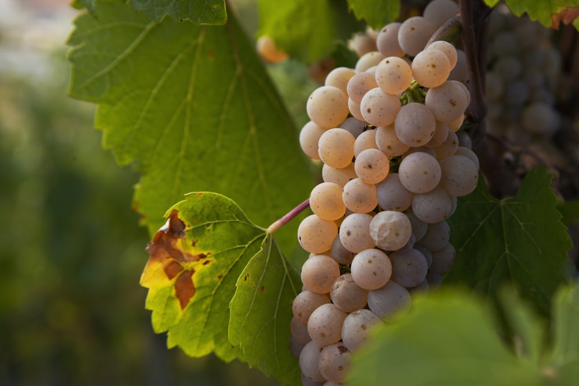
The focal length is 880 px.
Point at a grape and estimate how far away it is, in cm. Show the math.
Position in the image: (371, 269)
Endpoints: (354, 281), (387, 257)
Span in the image = √((387 − 354)² + (281 − 257)²) = 41 px
Actual span ≈ 1.3 cm
Distance = focal length × actual span ÷ span in the image = 880 × 1.3 ÷ 41 = 27.9 cm
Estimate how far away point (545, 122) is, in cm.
43.8
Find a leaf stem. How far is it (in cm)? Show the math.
Position in the image: (288, 217)
Endpoints: (267, 232), (309, 201)
Span in the image = √((309 − 267)² + (232 − 201)²) = 52 px
Actual span ≈ 1.9 cm
Distance = focal length × actual span ÷ span in the image = 880 × 1.9 ÷ 52 = 32.2 cm
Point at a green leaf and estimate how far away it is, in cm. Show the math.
Position in the image: (198, 272)
Endpoints: (186, 352), (212, 193)
Span in the image = √((212 − 186)² + (352 − 193)²) = 161 px
Actual span ≈ 6.2 cm
Distance = focal length × actual span ÷ span in the image = 880 × 6.2 ÷ 161 = 33.9 cm
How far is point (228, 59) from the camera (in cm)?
43.8
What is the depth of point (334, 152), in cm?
30.7
